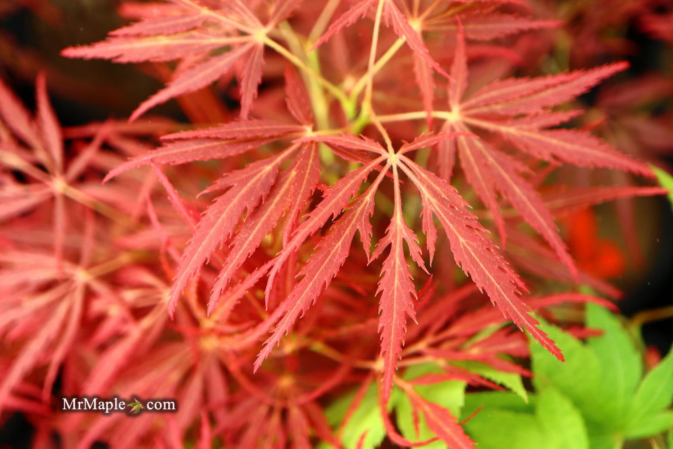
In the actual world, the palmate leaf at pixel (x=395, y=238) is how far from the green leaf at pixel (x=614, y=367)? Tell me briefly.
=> Around 4.7 inches.
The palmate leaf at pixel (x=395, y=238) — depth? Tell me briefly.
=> About 8.3 inches from the camera.
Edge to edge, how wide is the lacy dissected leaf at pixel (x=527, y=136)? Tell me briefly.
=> Roughly 3.2 inches.
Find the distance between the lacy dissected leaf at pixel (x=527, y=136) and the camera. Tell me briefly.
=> 9.5 inches or so.
